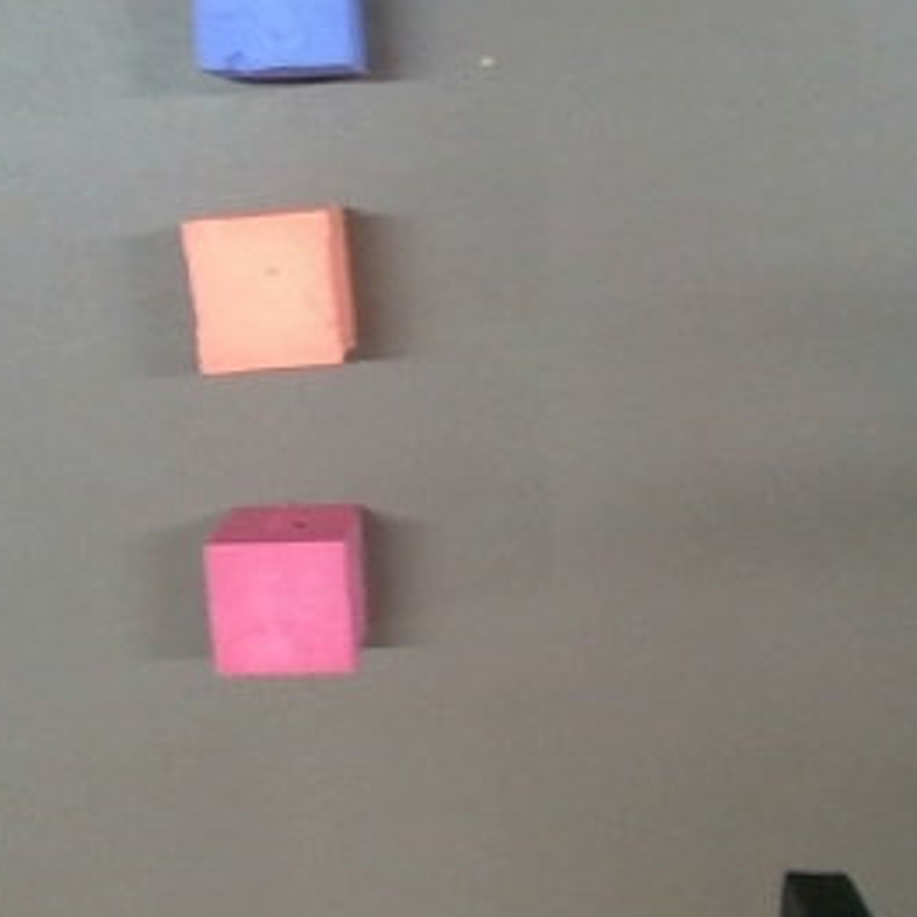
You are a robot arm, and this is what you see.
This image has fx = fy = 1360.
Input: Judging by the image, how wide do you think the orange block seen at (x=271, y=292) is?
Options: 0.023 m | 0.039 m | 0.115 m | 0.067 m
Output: 0.067 m
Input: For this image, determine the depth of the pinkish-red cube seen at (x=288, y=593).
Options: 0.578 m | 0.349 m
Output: 0.578 m
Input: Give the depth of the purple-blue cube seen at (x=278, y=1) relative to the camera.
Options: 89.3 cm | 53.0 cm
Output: 53.0 cm
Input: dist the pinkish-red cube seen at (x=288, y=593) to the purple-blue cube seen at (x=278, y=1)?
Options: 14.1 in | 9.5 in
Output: 9.5 in
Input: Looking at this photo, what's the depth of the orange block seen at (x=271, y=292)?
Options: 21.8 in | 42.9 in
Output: 21.8 in
